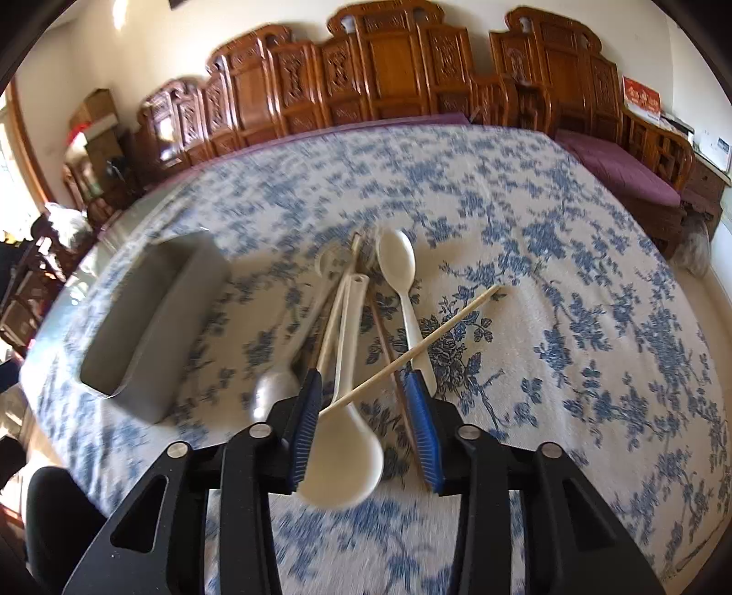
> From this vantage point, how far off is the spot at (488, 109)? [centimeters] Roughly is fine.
Around 71 centimeters.
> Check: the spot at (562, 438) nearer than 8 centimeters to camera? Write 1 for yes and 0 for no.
0
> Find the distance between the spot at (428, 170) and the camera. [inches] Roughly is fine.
15 inches, roughly.
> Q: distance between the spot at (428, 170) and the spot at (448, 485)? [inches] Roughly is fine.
Approximately 16 inches.
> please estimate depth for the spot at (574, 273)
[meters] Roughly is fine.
The spot at (574, 273) sits about 0.21 meters away.
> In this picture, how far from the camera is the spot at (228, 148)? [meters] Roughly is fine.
Roughly 1.24 meters.
